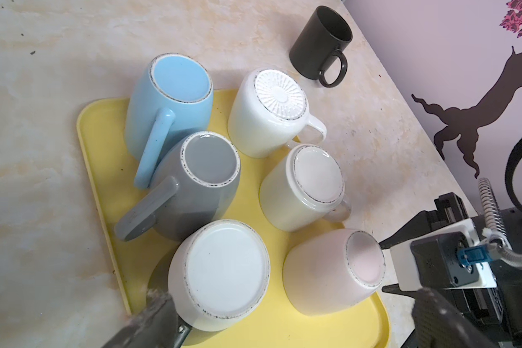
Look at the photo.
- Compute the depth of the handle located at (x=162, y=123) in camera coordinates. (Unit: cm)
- 25.2 centimetres
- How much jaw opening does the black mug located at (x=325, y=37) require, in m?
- 0.094 metres
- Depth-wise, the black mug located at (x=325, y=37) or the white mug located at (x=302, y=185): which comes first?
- the white mug
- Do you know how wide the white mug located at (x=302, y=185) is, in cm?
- 10.6 centimetres
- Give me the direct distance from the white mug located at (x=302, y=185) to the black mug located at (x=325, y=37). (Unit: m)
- 0.279 metres
